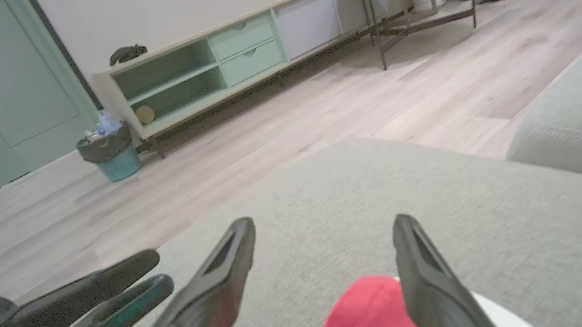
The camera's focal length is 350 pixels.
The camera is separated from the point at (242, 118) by two hundred fifteen centimetres.
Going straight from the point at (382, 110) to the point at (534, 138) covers one hundred ten centimetres.
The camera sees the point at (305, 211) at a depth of thirty-seven centimetres.
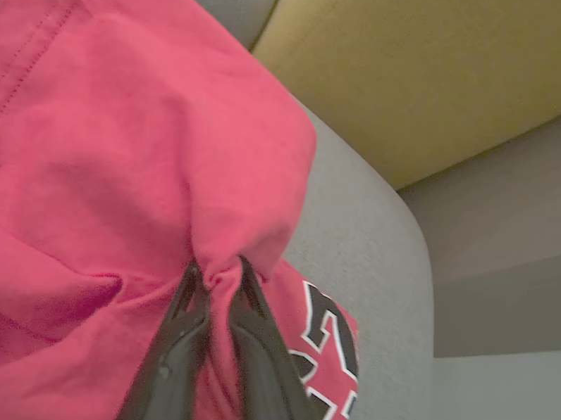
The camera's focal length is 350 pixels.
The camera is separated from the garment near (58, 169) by thirteen centimetres.
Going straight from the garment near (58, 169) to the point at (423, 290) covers forty-two centimetres.
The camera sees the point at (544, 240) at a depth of forty-two centimetres.
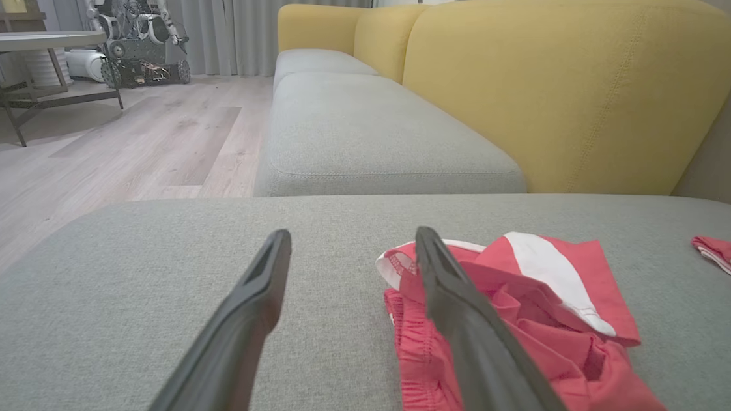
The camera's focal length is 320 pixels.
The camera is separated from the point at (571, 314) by eighteen centimetres.
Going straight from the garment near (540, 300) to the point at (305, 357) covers fifteen centimetres.
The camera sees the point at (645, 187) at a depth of sixty-seven centimetres.
